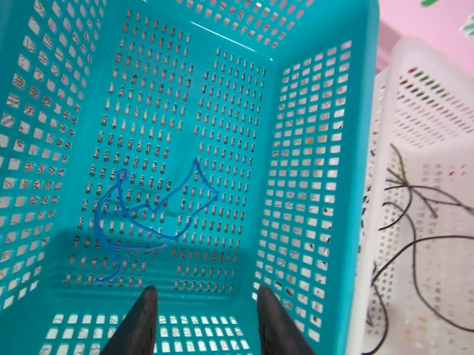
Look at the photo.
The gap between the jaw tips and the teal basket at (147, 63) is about 21 cm.
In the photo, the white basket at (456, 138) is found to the right of the gripper.
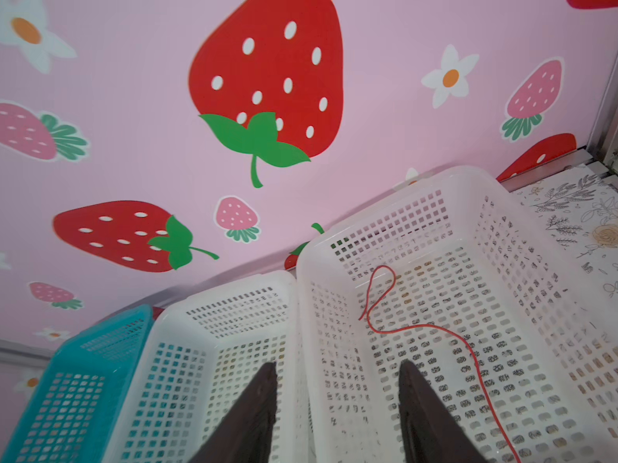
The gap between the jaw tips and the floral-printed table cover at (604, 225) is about 40 cm.
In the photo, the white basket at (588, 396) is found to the right of the gripper.
